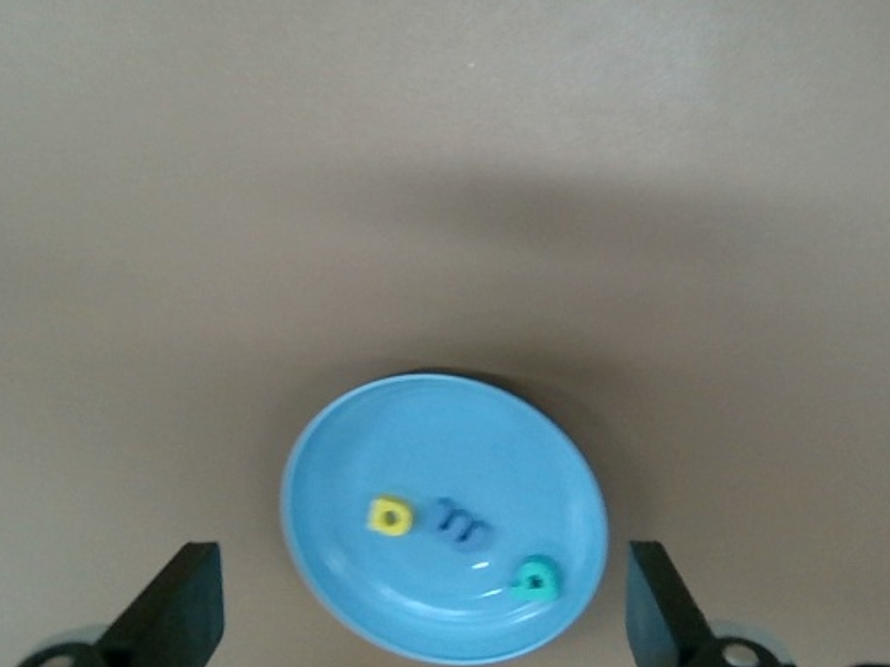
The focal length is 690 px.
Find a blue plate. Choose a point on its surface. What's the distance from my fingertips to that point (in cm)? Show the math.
Where the fingertips would meet: pixel (426, 556), depth ≈ 16.4 cm
Blue plate: pixel (447, 515), depth ≈ 43.6 cm
Ahead = object depth - fingertip depth = 43.6 - 16.4 = 27.2 cm
Right of the fingertips ≈ -0.4 cm
Down from the fingertips ≈ 7.6 cm
Total distance = √(ahead² + right² + down²) = √(27.2² + (-0.4)² + 7.6²) = 28.2 cm
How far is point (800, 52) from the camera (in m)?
0.342
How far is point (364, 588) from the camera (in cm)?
45.6
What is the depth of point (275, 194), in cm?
40.8
